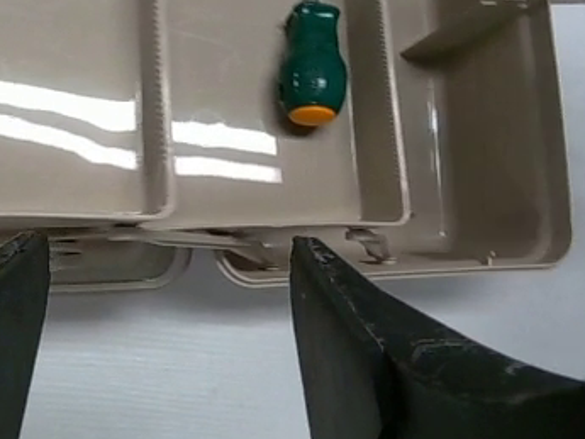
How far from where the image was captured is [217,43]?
331mm

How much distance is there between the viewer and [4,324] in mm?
112

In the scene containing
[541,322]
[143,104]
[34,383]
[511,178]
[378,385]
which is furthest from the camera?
[541,322]

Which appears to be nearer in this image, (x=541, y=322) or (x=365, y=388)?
(x=365, y=388)

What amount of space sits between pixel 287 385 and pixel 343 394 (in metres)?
0.38

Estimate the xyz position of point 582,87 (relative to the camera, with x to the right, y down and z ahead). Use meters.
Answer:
(0.228, -0.107, 0.563)

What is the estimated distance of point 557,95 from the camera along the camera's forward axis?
0.42 metres

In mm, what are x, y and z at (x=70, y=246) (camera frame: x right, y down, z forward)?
(-97, 12, 281)

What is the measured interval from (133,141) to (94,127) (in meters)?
0.02

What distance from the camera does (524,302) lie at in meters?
0.53

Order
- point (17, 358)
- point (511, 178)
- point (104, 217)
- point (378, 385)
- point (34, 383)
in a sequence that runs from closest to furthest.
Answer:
point (378, 385)
point (17, 358)
point (104, 217)
point (34, 383)
point (511, 178)

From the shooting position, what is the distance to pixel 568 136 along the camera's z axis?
554mm

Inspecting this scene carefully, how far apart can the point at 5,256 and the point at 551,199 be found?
0.37 m

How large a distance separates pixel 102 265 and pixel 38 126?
0.11 meters

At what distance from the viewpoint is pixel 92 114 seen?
248mm

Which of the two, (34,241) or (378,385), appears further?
(34,241)

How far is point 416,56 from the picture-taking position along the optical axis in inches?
19.94

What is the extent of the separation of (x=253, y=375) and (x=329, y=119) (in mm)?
207

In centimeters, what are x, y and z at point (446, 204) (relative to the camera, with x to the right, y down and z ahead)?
(11.0, -1.2, 50.8)

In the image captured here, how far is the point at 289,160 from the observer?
0.34 meters

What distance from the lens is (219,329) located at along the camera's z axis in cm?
45.4

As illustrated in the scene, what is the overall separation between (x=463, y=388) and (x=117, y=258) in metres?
0.29

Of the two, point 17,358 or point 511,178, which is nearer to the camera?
point 17,358
